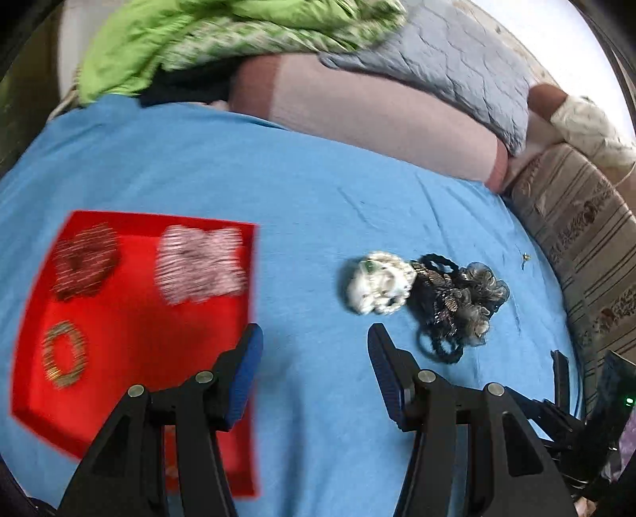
- Taking 80 cm as the threshold, is the spot at pixel (413, 211) beyond it from the camera?
A) Yes
B) No
- B)
- Camera distance of the spot at pixel (364, 116)?
A) 45.6 cm
B) 18.3 cm
C) 28.9 cm
- A)
- In three-dimensional space, how far apart are the spot at pixel (276, 194) and the spot at pixel (162, 288)?
A) 19.5 cm
B) 38.4 cm
- A)
- Find the depth of the spot at pixel (211, 246).
A) 20.3 cm
B) 49.4 cm
C) 77.1 cm
D) 31.6 cm
- A)
- Let me know the depth of the spot at pixel (162, 288).
A) 152.9 cm
B) 36.3 cm
C) 17.7 cm
D) 74.5 cm
- C)
- Determine the distance from the spot at pixel (413, 211) to the spot at pixel (364, 116).
A) 25.3 cm
B) 12.7 cm
- A)
- Distance of the spot at pixel (276, 194) from the lens?
A) 15.3 cm
B) 7.5 cm
C) 31.5 cm
D) 64.6 cm
- C)
